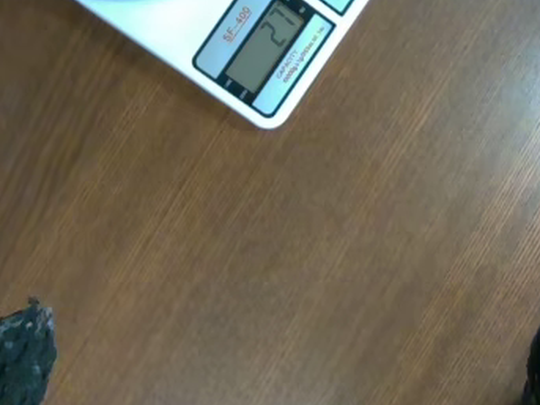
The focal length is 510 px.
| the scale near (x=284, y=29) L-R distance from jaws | Left: 0.9 centimeters |
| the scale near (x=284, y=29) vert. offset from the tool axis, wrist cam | Up: 1.2 centimeters |
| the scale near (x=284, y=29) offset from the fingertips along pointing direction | 22.7 centimeters |
